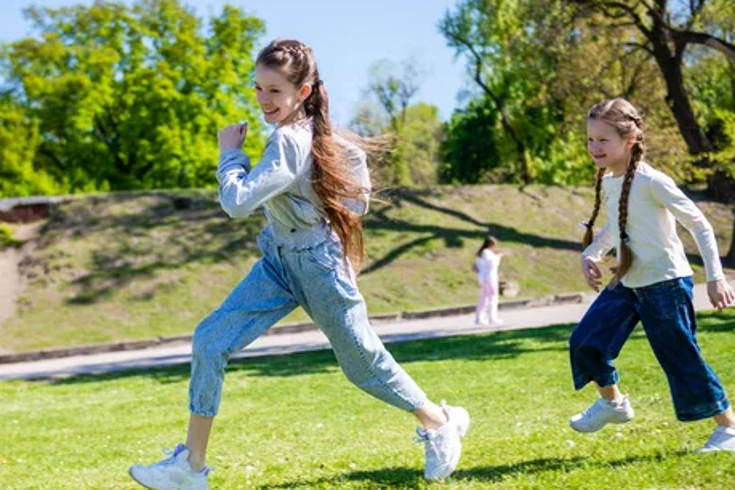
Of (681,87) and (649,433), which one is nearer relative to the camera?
(649,433)

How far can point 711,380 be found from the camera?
486cm

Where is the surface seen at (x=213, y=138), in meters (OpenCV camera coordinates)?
(-7.14, -4.95, 42.35)

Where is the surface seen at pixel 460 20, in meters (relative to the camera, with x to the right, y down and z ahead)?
(4.59, -11.13, 45.21)

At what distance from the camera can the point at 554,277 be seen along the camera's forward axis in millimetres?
27301

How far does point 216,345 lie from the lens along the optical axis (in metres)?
4.31

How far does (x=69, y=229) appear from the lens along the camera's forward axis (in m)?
27.6

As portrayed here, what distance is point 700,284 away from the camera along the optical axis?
1032 inches

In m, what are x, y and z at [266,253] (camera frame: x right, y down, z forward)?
(-0.50, 0.04, 4.51)

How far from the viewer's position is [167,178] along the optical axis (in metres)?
41.4

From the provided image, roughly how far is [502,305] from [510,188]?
38.7 ft

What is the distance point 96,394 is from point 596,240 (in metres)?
9.03

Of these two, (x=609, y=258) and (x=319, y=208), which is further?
(x=609, y=258)

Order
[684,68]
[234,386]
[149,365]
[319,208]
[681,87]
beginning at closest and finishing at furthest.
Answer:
1. [319,208]
2. [234,386]
3. [149,365]
4. [681,87]
5. [684,68]

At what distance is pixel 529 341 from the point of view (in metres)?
13.8

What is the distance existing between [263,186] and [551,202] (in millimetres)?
30365

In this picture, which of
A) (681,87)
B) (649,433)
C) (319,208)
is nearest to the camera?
(319,208)

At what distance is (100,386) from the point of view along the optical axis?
13.5 metres

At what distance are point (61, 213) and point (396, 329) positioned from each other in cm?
1370

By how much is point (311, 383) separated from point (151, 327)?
1243 cm

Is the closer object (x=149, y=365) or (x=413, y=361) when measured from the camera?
(x=413, y=361)

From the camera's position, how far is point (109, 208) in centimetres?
2900

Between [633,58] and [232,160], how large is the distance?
32.4m
